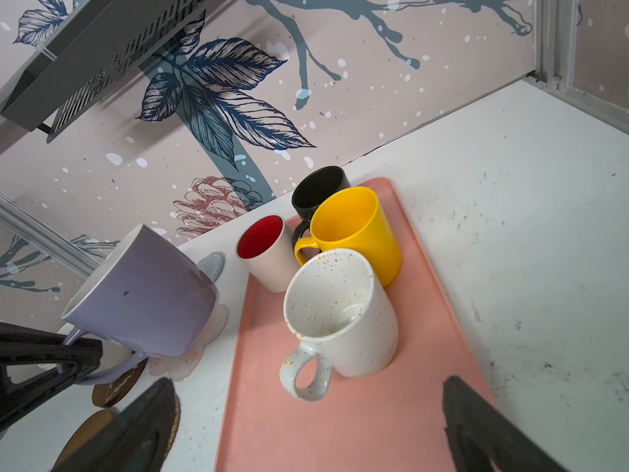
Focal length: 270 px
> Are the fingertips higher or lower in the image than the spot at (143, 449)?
Higher.
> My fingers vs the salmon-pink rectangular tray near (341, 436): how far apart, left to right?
Right: 3.2 cm.
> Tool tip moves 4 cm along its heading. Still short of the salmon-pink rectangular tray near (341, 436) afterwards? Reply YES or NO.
YES.
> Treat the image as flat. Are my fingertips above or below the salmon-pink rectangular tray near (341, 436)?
Above.
